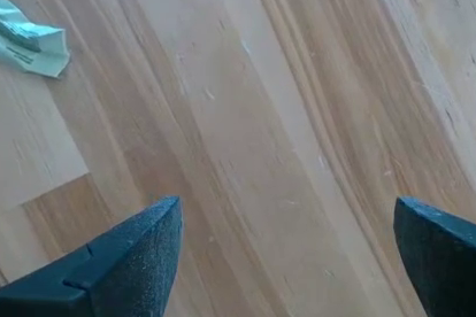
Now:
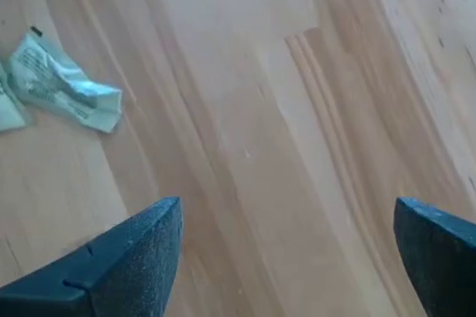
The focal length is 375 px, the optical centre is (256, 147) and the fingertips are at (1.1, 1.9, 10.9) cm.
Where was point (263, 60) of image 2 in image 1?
out of view
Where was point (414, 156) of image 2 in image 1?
[388, 90]
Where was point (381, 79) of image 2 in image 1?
[351, 8]
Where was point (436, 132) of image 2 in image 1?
[411, 64]
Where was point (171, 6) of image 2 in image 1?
out of view
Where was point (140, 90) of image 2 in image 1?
[87, 29]
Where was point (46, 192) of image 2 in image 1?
out of view
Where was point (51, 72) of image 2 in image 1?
out of view
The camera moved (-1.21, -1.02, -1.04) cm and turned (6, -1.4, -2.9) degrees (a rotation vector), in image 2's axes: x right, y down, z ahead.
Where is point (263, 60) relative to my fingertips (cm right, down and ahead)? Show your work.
Same point in image 1: out of view, so can't triangulate
Depth: about 19.4 cm
Right of the camera = (x - centre x) * depth / focal length = (263 - 256) * 19.4 / 375 = 0.4 cm
Down from the camera = (y - centre y) * depth / focal length = (60 - 147) * 19.4 / 375 = -4.5 cm
Offset = (right, down, depth) - fingertips = (0.4, -4.5, 19.4) - (1.1, 1.9, 10.9) = (-0.7, -6.4, 8.5) cm
Would closing now pinch that exact spot? no
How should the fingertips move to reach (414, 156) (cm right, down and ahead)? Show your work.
Same point in image 1: (388, 90)
Lens distortion: small
With the camera's turn undone = (388, 90) rotated by (-6, 1.4, 2.9) degrees = (399, 136)
Parallax in y = 136 - 156 = -20 px
Pixels from centre = 136 - 147 = -11 px
Depth = (focal length * move down - pixels from centre * move ahead) / parallax = (375 * (-1.02) - (-11) * (-1.04)) / (-20) = (-382.5 - 11.44) / (-20) = -393.94 / (-20) = 19.7 cm
Right of the camera = (x - centre x) * depth / focal length = (414 - 256) * 19.7 / 375 = 8.3 cm
Down from the camera = (y - centre y) * depth / focal length = (156 - 147) * 19.7 / 375 = 0.5 cm
Offset = (right, down, depth) - fingertips = (8.3, 0.5, 19.7) - (1.1, 1.9, 10.9) = (7.2, -1.4, 8.8) cm
Would closing now pinch that exact spot? no
